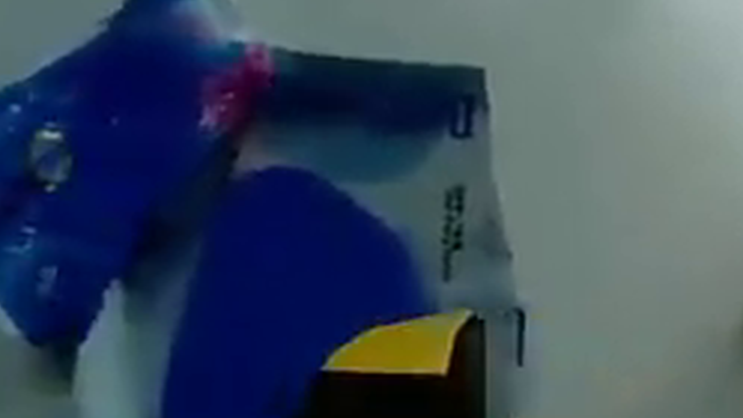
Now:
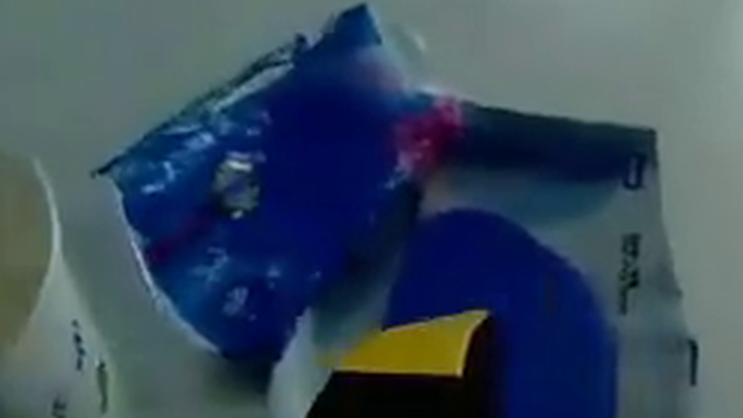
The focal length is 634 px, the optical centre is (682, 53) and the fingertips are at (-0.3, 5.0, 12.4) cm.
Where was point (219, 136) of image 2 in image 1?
[27, 105]
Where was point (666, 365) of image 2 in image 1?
[494, 338]
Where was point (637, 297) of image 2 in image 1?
[461, 260]
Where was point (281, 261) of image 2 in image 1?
[92, 235]
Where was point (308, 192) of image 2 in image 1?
[121, 159]
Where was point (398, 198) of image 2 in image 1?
[211, 159]
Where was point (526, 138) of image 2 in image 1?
[342, 85]
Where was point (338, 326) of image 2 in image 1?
[153, 304]
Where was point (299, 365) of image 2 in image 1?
[113, 346]
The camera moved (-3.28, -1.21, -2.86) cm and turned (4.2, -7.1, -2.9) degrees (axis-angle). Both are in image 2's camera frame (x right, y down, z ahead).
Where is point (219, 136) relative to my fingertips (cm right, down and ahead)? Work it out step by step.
Same point in image 1: (27, 105)
Lens distortion: too large to triangulate
Depth ≈ 16.3 cm
Right of the camera ≈ -15.0 cm
Down from the camera ≈ 2.7 cm
From the fingertips = (right, down, depth) - fingertips = (-15.0, 2.7, 16.3) - (-0.3, 5.0, 12.4) = (-14.7, -2.3, 3.9) cm
Between the fingers? no
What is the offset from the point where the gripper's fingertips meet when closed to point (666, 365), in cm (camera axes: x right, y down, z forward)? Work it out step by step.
Same point in image 1: (494, 338)
Lens distortion: too large to triangulate
Depth ≈ 18.9 cm
Right of the camera ≈ -0.5 cm
Down from the camera ≈ 10.2 cm
From the fingertips = (right, down, depth) - fingertips = (-0.5, 10.2, 18.9) - (-0.3, 5.0, 12.4) = (-0.2, 5.2, 6.5) cm
Between the fingers? no
